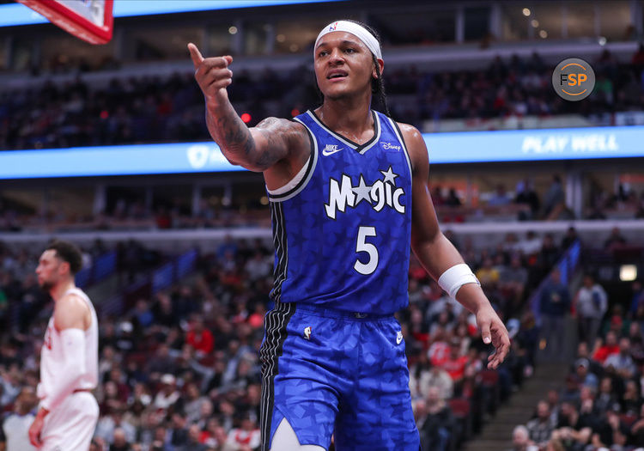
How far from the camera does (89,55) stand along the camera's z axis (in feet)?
110

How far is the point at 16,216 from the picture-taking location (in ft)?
97.8

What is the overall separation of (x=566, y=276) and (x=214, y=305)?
7648mm

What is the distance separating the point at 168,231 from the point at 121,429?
1386 centimetres

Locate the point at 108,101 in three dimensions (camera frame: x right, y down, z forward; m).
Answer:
(-7.17, -4.16, 28.45)

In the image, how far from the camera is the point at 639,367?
487 inches

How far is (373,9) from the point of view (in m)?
28.2

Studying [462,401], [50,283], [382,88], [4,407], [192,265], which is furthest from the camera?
[192,265]

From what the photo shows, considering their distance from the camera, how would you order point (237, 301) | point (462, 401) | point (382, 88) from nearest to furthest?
point (382, 88), point (462, 401), point (237, 301)

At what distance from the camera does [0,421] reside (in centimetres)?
1416

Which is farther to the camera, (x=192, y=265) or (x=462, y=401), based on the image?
(x=192, y=265)

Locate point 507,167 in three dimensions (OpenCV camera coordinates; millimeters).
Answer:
(5279, -1658, 24031)

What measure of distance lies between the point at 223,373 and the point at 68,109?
54.3ft

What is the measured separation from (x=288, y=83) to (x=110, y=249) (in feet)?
24.5

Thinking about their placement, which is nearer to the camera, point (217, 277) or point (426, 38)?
point (217, 277)

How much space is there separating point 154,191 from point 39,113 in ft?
15.2

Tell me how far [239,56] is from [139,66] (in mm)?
3602

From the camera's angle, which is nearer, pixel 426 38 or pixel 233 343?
pixel 233 343

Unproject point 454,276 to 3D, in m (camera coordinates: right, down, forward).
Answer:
(0.62, 0.24, 3.97)

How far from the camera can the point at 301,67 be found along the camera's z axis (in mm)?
25969

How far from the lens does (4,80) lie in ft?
103

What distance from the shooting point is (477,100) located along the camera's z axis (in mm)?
23281

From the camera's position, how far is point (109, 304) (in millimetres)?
22703
